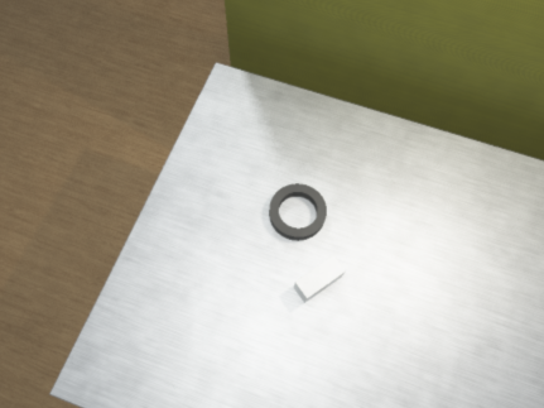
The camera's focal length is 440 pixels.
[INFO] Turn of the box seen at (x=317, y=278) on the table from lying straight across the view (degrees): 35
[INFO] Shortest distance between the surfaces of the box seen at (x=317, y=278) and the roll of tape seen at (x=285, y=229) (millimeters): 60
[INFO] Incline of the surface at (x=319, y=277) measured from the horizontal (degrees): 1
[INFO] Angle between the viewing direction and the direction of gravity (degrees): 24
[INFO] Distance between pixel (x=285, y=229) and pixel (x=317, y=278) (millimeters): 118
